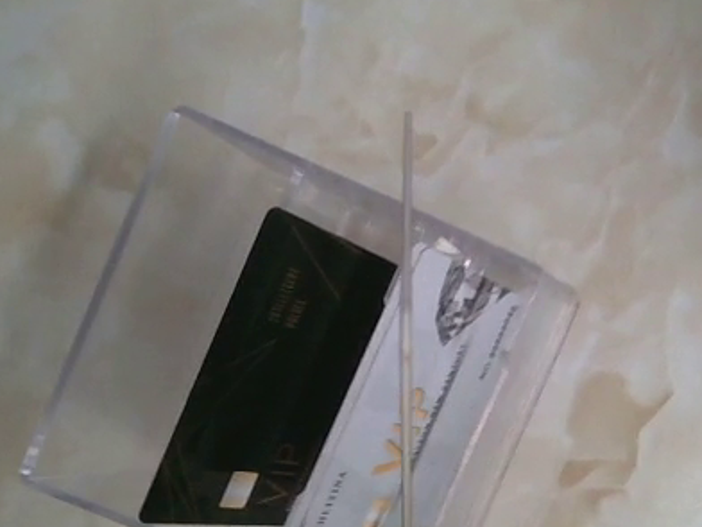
The white card at (434, 404) is how far from the camera in inches? Tell me briefly. Maybe 7.9 in.
Report the depth value at the black card at (273, 368). In inches, please. Tell me briefly. Roughly 7.3 in from the viewpoint.
Is it the case that pixel (665, 443) is closer to the camera than pixel (176, 33)? True or false? true
What depth would a depth sensor at the camera report for pixel (622, 296) in inches? Answer in a sentence. The camera is 8.6 in from pixel (622, 296).
how far pixel (199, 77) from the white card at (434, 404)
In inches, please. Answer in a sentence. The distance is about 5.3 in.
